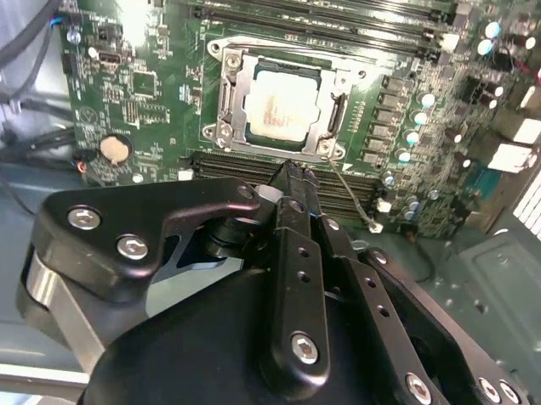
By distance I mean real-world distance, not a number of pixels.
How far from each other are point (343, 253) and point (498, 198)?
0.189 m

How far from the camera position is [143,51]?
0.688 ft

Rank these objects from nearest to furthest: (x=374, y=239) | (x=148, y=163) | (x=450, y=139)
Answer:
(x=450, y=139), (x=148, y=163), (x=374, y=239)

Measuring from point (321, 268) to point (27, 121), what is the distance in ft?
0.886

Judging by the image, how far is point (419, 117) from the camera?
220mm

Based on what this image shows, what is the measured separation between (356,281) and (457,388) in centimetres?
3.3

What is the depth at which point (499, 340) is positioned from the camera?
0.608ft

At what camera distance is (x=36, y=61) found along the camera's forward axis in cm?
22.8

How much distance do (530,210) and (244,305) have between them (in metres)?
0.219

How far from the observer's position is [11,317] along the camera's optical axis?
0.159 meters

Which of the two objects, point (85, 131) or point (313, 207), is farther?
point (85, 131)

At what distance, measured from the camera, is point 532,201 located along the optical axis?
210 millimetres

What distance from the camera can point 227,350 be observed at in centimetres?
6.3

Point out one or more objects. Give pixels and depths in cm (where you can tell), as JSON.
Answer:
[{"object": "cpu cover", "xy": [227, 89], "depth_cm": 21.5}, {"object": "thin wire lever", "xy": [357, 204]}]

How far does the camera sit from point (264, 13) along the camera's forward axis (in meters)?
0.195

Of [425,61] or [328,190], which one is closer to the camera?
[425,61]

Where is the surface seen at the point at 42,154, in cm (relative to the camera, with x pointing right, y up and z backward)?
(-18.2, 3.9, -26.6)

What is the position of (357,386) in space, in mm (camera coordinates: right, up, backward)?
(18, -37, -67)
